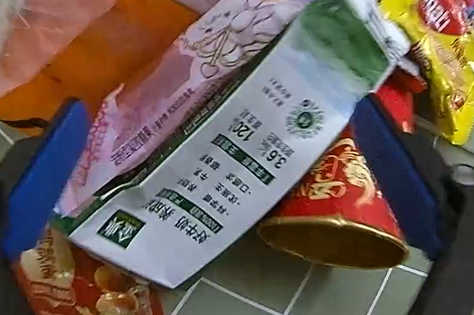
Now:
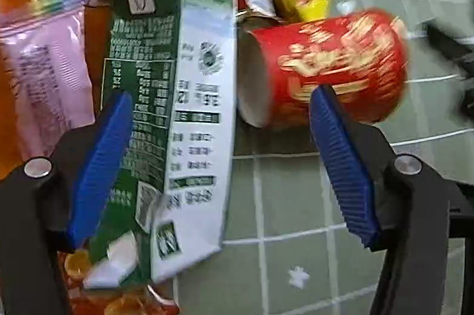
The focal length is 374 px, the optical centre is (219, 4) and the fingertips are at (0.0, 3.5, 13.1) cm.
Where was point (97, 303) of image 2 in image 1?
[99, 285]
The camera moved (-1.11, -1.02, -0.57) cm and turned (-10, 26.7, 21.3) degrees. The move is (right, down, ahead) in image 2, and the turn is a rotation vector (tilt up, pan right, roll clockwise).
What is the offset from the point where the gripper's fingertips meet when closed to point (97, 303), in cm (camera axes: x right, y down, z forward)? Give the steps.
Same point in image 1: (99, 285)
Lens distortion: too large to triangulate
Estimated depth ≈ 12.2 cm
Right of the camera ≈ -5.5 cm
Down from the camera ≈ 13.6 cm
From the fingertips = (right, down, depth) - fingertips = (-5.5, 13.6, 12.2) - (0.0, 3.5, 13.1) = (-5.5, 10.1, -0.9) cm
Between the fingers? no
